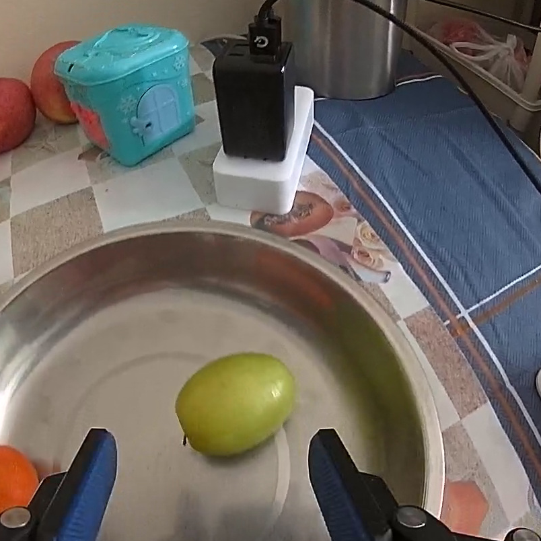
Question: Looking at the green fruit at (235, 402), how wide is it? Give it in cm.
Answer: 4.9 cm

Question: Determine whether the green fruit at (235, 402) or the steel kettle at (332, 35) is closer to the camera.
Answer: the green fruit

Question: camera to the black charger at (254, 77) distance pls
Give it in cm.
Answer: 17.7 cm

